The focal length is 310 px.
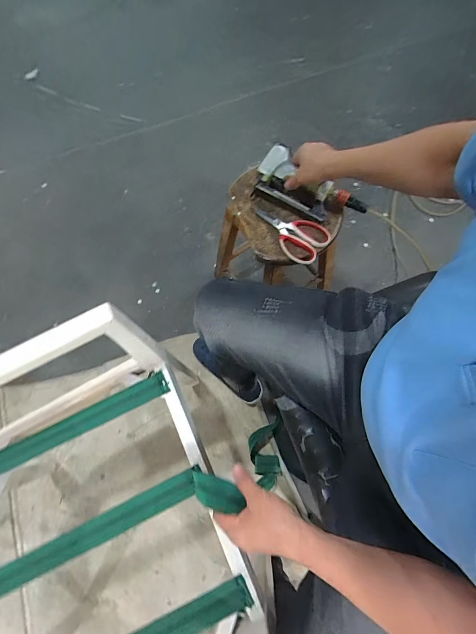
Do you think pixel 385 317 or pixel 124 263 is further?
pixel 124 263

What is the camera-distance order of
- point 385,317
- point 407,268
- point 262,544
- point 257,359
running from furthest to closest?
1. point 407,268
2. point 257,359
3. point 385,317
4. point 262,544

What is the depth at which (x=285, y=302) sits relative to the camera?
0.530 metres

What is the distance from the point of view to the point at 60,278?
1213 mm

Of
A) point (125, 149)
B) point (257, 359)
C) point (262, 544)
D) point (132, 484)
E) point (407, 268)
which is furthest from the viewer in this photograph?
point (125, 149)

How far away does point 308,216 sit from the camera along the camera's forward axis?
0.682 meters

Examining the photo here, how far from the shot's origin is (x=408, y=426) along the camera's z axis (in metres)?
0.323

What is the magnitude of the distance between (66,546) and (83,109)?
160.2 cm

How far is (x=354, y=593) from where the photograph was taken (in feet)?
1.175

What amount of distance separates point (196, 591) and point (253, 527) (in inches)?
25.49

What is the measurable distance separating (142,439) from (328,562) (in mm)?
737

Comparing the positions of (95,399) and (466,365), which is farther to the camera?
(95,399)

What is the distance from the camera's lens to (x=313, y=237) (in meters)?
0.678

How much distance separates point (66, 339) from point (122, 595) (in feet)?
2.780

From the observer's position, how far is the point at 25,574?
0.516 meters

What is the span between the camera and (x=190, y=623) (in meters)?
0.489

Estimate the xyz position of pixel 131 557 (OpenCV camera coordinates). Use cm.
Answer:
(-30.5, 69.1, 89.8)

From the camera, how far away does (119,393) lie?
610 mm

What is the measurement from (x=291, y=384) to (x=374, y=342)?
14.9 cm

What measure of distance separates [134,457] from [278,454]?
444 millimetres

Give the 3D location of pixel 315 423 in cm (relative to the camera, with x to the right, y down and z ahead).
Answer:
(14.2, 19.4, 57.1)

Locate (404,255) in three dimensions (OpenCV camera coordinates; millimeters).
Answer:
(582, -215, 1093)

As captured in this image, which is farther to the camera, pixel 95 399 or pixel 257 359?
pixel 95 399
